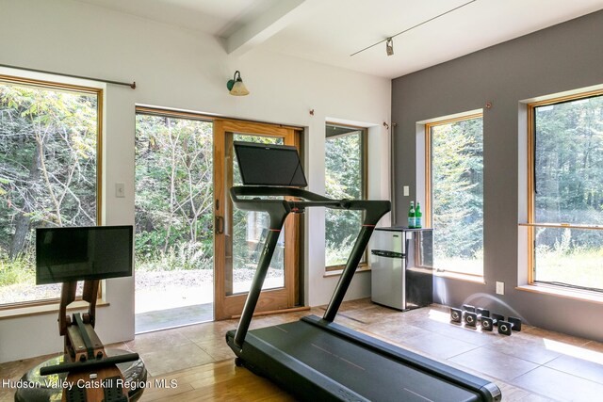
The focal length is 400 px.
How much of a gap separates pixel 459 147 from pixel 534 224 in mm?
1236

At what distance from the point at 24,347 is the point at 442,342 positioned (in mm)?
3317

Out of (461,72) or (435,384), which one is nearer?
(435,384)

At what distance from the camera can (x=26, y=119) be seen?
321 centimetres

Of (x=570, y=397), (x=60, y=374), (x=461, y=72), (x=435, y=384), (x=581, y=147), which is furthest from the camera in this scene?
(x=461, y=72)

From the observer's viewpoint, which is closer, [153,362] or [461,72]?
[153,362]

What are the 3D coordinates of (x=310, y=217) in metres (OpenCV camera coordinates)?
(0.10, 0.18, 4.50)

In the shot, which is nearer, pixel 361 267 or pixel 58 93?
pixel 58 93

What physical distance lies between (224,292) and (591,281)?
3.40 metres

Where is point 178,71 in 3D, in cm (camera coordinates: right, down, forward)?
(-113, -119, 364)

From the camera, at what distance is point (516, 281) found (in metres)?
3.89

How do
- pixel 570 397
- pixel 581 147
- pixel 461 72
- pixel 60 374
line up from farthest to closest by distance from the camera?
pixel 461 72 → pixel 581 147 → pixel 570 397 → pixel 60 374

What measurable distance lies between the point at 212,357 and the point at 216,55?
274cm

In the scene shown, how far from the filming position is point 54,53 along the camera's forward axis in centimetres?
309

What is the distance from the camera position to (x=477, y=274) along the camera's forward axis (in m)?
4.37

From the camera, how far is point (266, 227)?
4254 millimetres

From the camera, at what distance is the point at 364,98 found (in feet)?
16.2

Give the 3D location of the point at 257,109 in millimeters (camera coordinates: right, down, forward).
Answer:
(-453, -946, 4109)

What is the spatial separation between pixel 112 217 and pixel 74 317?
163 centimetres

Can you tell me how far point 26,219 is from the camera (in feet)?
10.6

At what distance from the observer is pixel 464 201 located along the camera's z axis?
4.51m

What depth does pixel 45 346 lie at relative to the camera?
305 cm

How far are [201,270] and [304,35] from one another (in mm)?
3169
